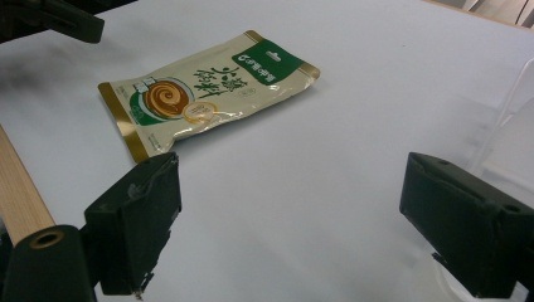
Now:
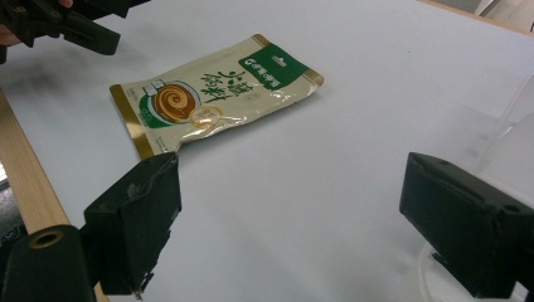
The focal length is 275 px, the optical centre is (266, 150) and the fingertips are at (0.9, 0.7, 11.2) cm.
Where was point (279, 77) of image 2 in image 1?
[274, 71]
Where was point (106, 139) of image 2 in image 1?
[94, 138]
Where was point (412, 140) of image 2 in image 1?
[411, 132]
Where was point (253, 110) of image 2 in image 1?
[249, 104]
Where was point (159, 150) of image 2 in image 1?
[151, 147]
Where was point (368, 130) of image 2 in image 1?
[366, 123]
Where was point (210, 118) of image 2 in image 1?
[205, 114]
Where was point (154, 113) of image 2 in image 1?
[145, 110]
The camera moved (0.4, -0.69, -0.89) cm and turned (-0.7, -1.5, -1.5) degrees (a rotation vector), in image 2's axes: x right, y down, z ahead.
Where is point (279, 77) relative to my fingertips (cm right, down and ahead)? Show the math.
In image 1: (274, 71)
Lens distortion: small
With the camera's turn undone = (274, 71) rotated by (0.7, 1.5, 1.5) degrees = (283, 68)
Disparity in y = 68 − 77 = -9 px, too small to triangulate
Depth by eye ≈ 28.4 cm
Right of the camera = (x − centre x) × depth ÷ focal length = (279 − 266) × 28.4 ÷ 275 = 1.3 cm
Down from the camera = (y − centre y) × depth ÷ focal length = (77 − 150) × 28.4 ÷ 275 = -7.5 cm
Offset = (right, down, depth) − fingertips = (1.3, -7.5, 28.4) − (0.9, 0.7, 11.2) = (0.4, -8.2, 17.2) cm
Is that point where the fingertips would close? no
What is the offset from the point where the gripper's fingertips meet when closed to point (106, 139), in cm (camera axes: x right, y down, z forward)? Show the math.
In image 1: (94, 138)
Lens distortion: small
With the camera's turn undone = (94, 138) rotated by (0.7, 1.5, 1.5) degrees = (104, 131)
Disparity in y = 131 − 139 = -8 px, too small to triangulate
Depth by eye ≈ 25.2 cm
Right of the camera ≈ -14.8 cm
Down from the camera ≈ -1.1 cm
Offset = (right, down, depth) − fingertips = (-14.8, -1.1, 25.2) − (0.9, 0.7, 11.2) = (-15.7, -1.8, 14.0) cm
Is that point where the fingertips would close? no
